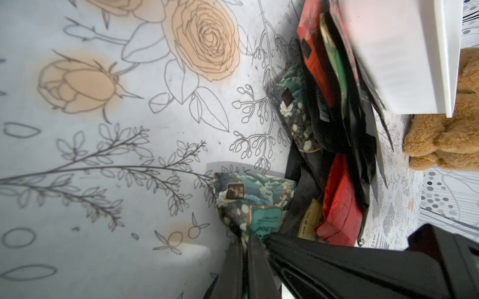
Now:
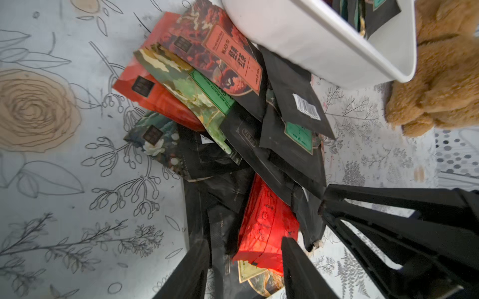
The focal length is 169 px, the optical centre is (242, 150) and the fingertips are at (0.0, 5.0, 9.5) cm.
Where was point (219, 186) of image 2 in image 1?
[314, 162]
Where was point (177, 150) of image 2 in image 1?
[299, 119]
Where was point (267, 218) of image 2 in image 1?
[347, 200]
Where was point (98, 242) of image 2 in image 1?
[229, 182]
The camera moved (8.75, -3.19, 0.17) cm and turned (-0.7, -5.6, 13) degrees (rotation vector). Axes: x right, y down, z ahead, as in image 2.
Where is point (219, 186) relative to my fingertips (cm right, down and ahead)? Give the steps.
Match in image 1: (314, 162)
Lens distortion: small
Without the rotation = (314, 162) rotated by (0.7, 5.6, -13) degrees = (335, 141)
Disparity in x = 335 - 219 = 116 px
Pixels from centre = 335 - 242 = 93 px
Depth = (focal length * move right - pixels from centre * move ahead) / disparity = (169 * 8.75 - 93 * 0.17) / 116 = (1478.75 - 15.81) / 116 = 1462.94 / 116 = 12.6 cm
Right of the camera ≈ -1.7 cm
Down from the camera ≈ 2.5 cm
From the fingertips = (right, down, depth) - fingertips = (-1.7, 2.5, 12.6) - (0.0, 5.0, 9.5) = (-1.7, -2.5, 3.1) cm
Between the fingers? no
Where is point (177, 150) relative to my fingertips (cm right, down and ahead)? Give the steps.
Match in image 1: (299, 119)
Lens distortion: small
Without the rotation = (299, 119) rotated by (0.7, 5.6, -13) degrees = (309, 101)
Disparity in x = 309 - 177 = 132 px
Pixels from centre = 309 - 242 = 67 px
Depth = (focal length * move right - pixels from centre * move ahead) / disparity = (169 * 8.75 - 67 * 0.17) / 132 = (1478.75 - 11.39) / 132 = 1467.36 / 132 = 11.1 cm
Right of the camera = (x - centre x) * depth / focal length = (177 - 242) * 11.1 / 169 = -4.3 cm
Down from the camera = (y - centre y) * depth / focal length = (150 - 150) * 11.1 / 169 = 0.0 cm
From the fingertips = (right, down, depth) - fingertips = (-4.3, 0.0, 11.1) - (0.0, 5.0, 9.5) = (-4.3, -5.0, 1.6) cm
Between the fingers? no
